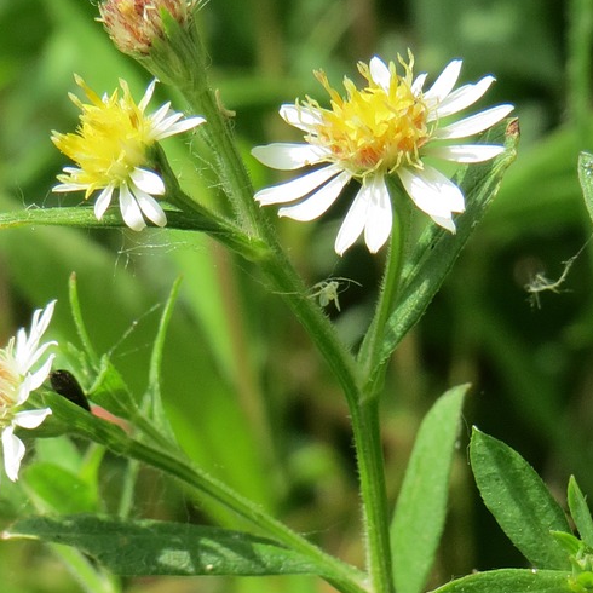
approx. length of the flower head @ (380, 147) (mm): 17
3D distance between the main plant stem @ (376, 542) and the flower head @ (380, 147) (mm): 25
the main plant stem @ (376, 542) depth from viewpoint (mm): 145
